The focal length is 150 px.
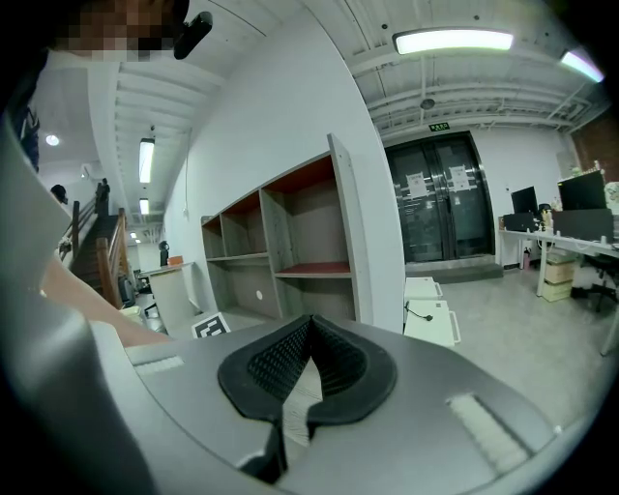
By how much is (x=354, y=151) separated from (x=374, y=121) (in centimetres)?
249.8

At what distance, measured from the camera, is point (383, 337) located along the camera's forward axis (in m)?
0.071

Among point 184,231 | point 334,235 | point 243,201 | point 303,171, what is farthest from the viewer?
point 184,231

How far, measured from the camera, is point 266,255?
1.440 feet

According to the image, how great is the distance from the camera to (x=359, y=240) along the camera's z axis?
33.9 cm

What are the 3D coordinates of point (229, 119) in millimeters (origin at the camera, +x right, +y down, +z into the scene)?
(-570, -858, 739)

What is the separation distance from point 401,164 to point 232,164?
2.947 meters

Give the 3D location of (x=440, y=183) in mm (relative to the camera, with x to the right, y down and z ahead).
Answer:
(2332, -1111, 2041)

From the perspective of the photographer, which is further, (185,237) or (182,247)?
(182,247)

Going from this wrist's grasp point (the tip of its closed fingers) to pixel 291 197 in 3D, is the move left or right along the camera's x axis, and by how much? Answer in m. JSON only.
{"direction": "left", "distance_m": 0.069}

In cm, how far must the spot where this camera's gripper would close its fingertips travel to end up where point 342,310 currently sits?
40.4

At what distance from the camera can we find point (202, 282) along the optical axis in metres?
1.253

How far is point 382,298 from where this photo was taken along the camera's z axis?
38.3 cm

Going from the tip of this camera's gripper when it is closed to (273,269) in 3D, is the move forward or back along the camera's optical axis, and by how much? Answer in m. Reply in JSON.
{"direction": "forward", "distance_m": 0.323}

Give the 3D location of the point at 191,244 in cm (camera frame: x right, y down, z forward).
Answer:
(-131.6, 0.1, 132.7)

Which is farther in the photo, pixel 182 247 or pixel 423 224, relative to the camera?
pixel 423 224

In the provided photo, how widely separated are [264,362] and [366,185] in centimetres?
42.1

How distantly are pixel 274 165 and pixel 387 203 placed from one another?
17.96 inches

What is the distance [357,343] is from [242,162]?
34.09 inches

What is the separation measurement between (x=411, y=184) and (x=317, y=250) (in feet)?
9.430

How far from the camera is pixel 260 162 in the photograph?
0.589 meters

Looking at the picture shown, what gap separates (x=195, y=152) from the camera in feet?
3.758

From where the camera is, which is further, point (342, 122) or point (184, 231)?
point (184, 231)

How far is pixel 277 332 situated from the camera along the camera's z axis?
80 millimetres

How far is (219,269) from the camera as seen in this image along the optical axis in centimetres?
80.6

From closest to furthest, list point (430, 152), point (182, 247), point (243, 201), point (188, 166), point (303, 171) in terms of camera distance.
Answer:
point (303, 171) < point (243, 201) < point (188, 166) < point (182, 247) < point (430, 152)

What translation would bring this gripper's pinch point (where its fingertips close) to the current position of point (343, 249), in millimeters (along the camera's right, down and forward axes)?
(101, -35, 327)
